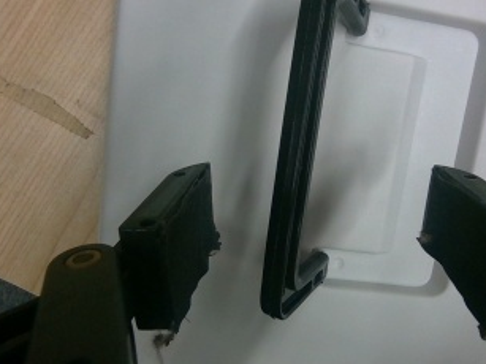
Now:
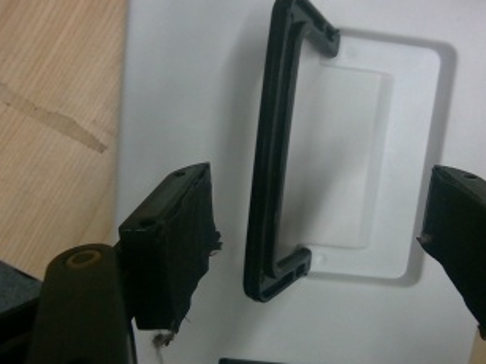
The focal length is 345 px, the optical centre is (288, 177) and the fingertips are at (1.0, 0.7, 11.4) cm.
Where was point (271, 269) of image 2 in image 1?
[293, 281]
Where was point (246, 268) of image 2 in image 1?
[264, 279]
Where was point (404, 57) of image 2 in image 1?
[439, 39]
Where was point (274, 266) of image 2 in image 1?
[295, 277]
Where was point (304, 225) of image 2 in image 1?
[322, 227]
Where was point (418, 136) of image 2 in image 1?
[451, 129]
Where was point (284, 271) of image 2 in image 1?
[303, 281]
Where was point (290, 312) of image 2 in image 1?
[303, 323]
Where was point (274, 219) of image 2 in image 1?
[299, 224]
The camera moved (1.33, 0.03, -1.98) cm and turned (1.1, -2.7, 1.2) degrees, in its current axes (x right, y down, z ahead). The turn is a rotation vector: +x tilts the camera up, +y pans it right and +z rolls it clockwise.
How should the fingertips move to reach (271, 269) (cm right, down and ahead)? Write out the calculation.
Match in image 1: (293, 281)
Lens distortion: small
With the camera's turn undone = (293, 281) rotated by (-1.1, 2.7, -1.2) degrees = (312, 288)
Shift in x = 312 − 271 = 41 px
Pixels from centre = 312 − 288 = 24 px
Depth = (focal length × move right − pixels from centre × move ahead) / shift = (345 × 1.33 − 24 × (-1.98)) / 41 = (458.85 − (-47.52)) / 41 = 506.37 / 41 = 12.4 cm
Right of the camera = (x − centre x) × depth / focal length = (271 − 288) × 12.4 / 345 = -0.6 cm
Down from the camera = (y − centre y) × depth / focal length = (269 − 177) × 12.4 / 345 = 3.3 cm
From the fingertips = (right, down, depth) − fingertips = (-0.6, 3.3, 12.4) − (1.0, 0.7, 11.4) = (-1.6, 2.6, 1.0) cm
Between the fingers? no
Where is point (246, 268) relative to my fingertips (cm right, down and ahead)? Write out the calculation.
Match in image 1: (264, 279)
Lens distortion: small
With the camera's turn undone = (264, 279) rotated by (-1.1, 2.7, -1.2) degrees = (282, 286)
Shift in x = 282 − 246 = 36 px
Pixels from centre = 282 − 288 = -6 px
Depth = (focal length × move right − pixels from centre × move ahead) / shift = (345 × 1.33 − (-6) × (-1.98)) / 36 = (458.85 − 11.88) / 36 = 446.97 / 36 = 12.4 cm
Right of the camera = (x − centre x) × depth / focal length = (246 − 288) × 12.4 / 345 = -1.5 cm
Down from the camera = (y − centre y) × depth / focal length = (268 − 177) × 12.4 / 345 = 3.3 cm
From the fingertips = (right, down, depth) − fingertips = (-1.5, 3.3, 12.4) − (1.0, 0.7, 11.4) = (-2.5, 2.6, 1.0) cm
Between the fingers? no
